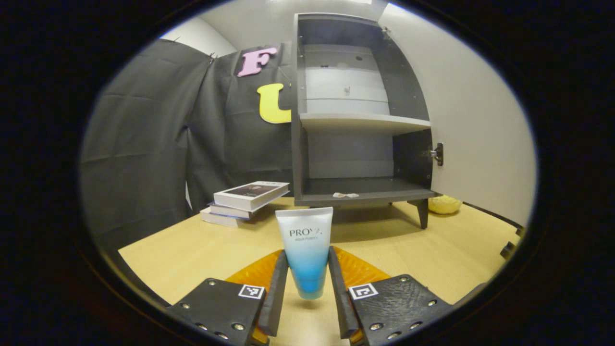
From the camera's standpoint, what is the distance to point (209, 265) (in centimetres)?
23.3

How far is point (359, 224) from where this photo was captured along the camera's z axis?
0.441m

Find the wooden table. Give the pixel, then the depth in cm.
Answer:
(192, 249), 27.6 cm

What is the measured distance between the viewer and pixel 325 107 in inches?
22.96

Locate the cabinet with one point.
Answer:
(358, 110)

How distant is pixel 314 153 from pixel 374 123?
28.5 centimetres

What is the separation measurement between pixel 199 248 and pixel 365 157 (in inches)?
26.11

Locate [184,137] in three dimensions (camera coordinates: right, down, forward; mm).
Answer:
(-782, -269, 724)

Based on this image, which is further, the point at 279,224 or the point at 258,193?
the point at 258,193

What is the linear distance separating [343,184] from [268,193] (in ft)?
0.814

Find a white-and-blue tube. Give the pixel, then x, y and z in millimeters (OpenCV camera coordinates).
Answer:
(305, 249), at (-1, 77, 123)

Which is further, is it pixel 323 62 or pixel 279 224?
pixel 323 62

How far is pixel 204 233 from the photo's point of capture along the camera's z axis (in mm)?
378

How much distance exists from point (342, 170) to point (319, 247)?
1.587ft

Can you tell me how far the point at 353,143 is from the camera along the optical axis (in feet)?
1.859

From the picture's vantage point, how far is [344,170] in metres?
0.582

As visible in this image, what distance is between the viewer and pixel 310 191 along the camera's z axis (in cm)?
39.3

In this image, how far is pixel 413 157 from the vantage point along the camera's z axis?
41.0 centimetres

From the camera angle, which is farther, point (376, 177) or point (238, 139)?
point (238, 139)

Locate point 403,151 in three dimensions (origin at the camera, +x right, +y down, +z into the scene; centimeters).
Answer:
(35.4, -9.6, 47.5)
